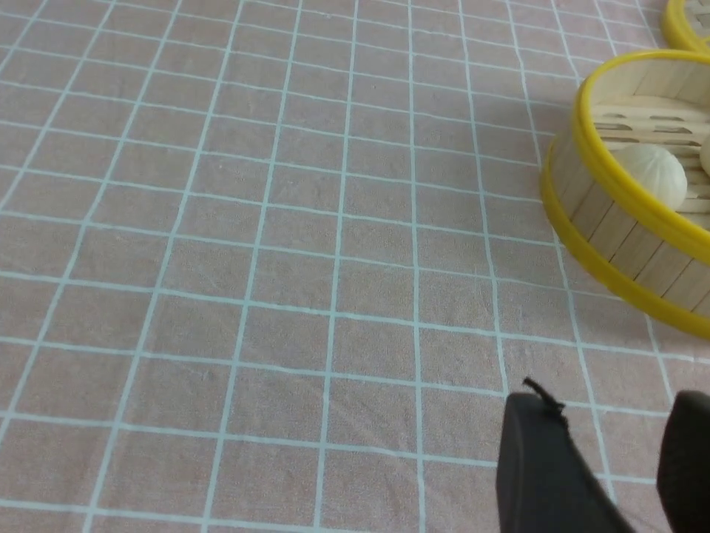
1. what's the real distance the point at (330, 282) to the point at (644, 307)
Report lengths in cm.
Around 19.5 cm, point to point.
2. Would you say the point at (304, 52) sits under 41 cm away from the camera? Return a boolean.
False
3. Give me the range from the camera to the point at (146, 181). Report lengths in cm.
41.6 cm.
